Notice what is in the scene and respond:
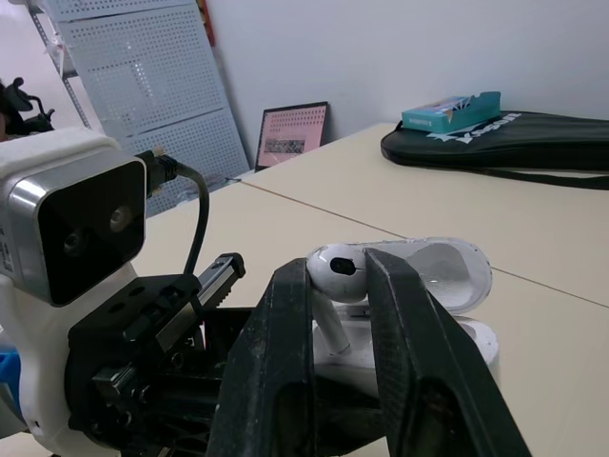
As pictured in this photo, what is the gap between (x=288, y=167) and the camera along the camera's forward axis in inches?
29.05

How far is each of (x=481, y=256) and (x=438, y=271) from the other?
0.01 m

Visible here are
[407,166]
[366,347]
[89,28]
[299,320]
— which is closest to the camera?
[299,320]

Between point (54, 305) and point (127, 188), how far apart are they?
0.04m

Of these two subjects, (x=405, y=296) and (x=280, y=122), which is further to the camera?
(x=280, y=122)

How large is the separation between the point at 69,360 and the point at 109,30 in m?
1.28

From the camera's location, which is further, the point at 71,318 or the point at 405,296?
the point at 71,318

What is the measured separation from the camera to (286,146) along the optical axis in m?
1.08

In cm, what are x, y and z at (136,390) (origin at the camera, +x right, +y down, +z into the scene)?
(-5.2, 5.0, 11.3)

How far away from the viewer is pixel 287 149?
1081 millimetres

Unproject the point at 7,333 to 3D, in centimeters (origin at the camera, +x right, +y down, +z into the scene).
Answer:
(-9.4, 3.3, 11.5)

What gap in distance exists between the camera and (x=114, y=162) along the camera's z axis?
0.12 m

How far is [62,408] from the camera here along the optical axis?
123 mm

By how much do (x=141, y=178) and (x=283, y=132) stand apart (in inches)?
39.41

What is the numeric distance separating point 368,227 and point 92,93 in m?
1.08

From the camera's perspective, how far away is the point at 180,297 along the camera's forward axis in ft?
0.45

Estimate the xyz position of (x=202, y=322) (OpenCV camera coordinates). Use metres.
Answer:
(-0.041, 0.036, 0.145)

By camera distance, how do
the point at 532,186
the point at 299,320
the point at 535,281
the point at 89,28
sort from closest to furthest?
1. the point at 299,320
2. the point at 535,281
3. the point at 532,186
4. the point at 89,28

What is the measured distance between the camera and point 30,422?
11.7 cm

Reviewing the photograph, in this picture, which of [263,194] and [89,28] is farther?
[89,28]

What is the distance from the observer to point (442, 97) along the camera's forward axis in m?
0.75

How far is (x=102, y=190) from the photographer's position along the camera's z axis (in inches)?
4.43
